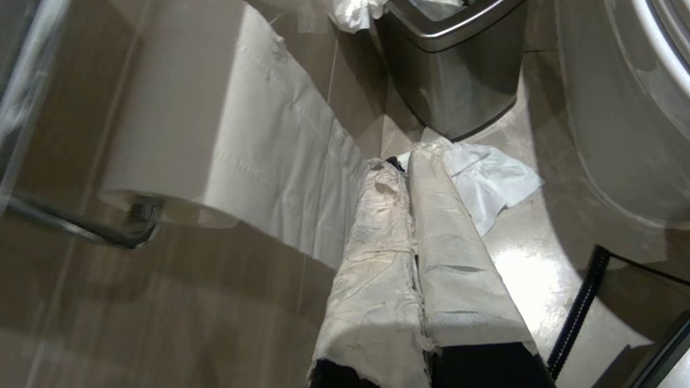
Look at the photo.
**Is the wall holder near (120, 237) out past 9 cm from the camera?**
yes

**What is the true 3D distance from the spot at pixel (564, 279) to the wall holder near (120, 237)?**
approx. 68.0 cm

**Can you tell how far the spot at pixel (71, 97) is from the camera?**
approx. 24.1 cm

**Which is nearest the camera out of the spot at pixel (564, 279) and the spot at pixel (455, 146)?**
the spot at pixel (564, 279)

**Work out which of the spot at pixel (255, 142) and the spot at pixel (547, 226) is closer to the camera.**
the spot at pixel (255, 142)

